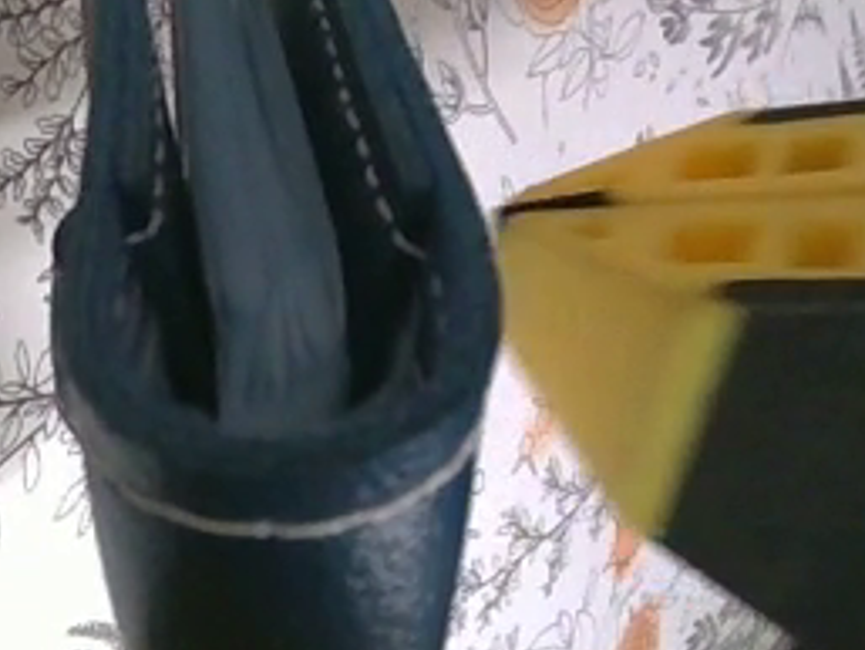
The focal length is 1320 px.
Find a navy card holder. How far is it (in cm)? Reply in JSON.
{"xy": [274, 321], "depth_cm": 6.0}
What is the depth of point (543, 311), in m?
0.162
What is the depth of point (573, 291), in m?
0.156
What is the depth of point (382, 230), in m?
0.061
